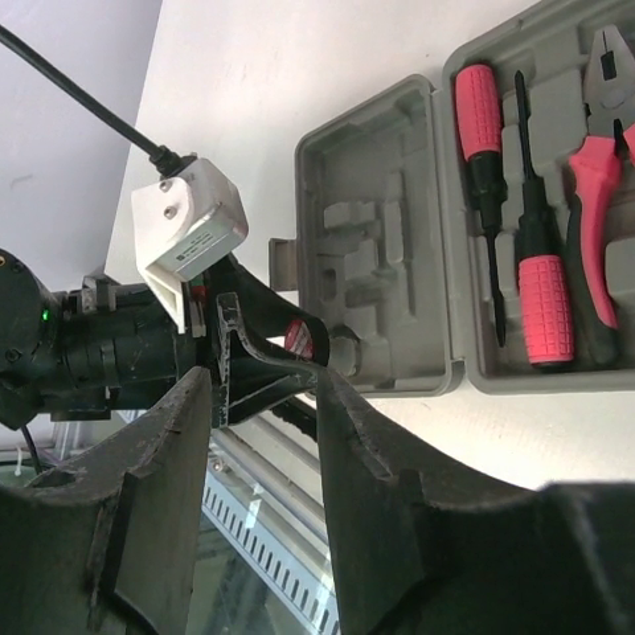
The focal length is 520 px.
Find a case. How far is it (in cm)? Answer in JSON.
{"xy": [392, 252], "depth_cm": 33.4}
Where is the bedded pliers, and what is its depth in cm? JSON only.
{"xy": [622, 122], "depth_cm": 23.9}
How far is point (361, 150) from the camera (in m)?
0.376
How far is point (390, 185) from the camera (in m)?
0.349
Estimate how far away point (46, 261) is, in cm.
76.0
